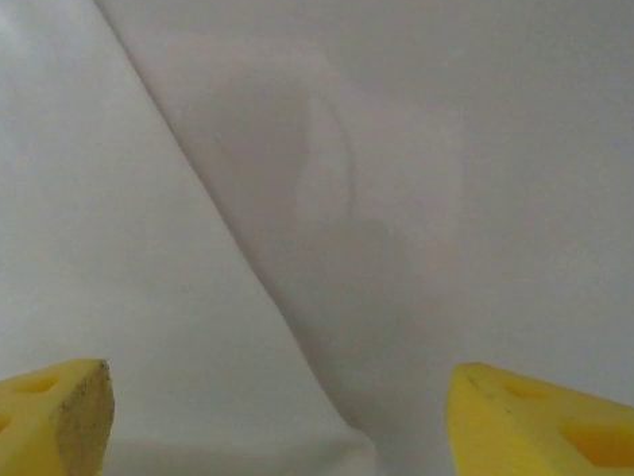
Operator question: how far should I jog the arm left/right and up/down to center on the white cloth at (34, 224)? Left 5.6 cm, then up 1.3 cm
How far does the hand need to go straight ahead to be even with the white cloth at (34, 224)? 3.5 cm
